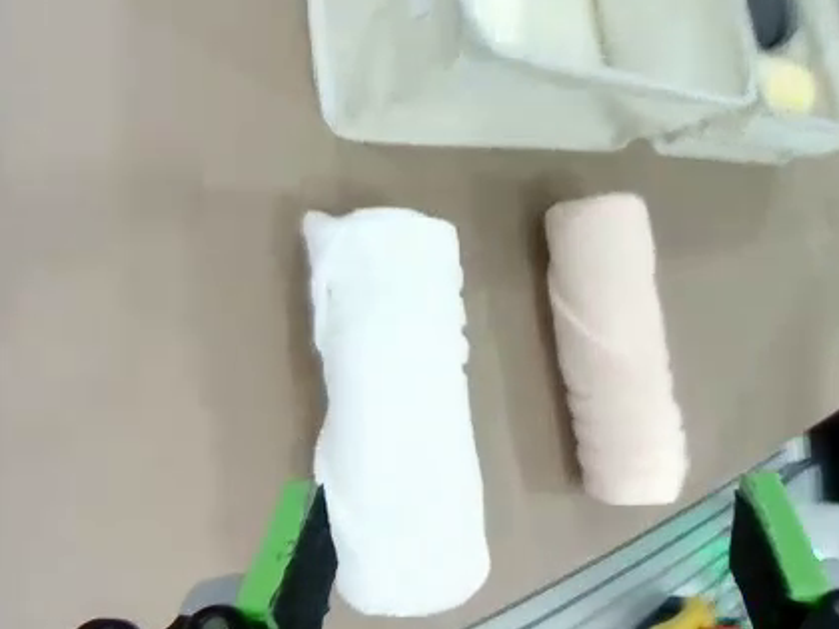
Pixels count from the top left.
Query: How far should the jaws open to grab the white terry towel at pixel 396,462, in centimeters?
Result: Something like 7.3 centimeters.
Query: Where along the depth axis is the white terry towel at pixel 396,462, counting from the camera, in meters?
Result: It's roughly 0.336 meters from the lens.
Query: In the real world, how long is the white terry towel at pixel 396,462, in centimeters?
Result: That's around 20.2 centimeters.
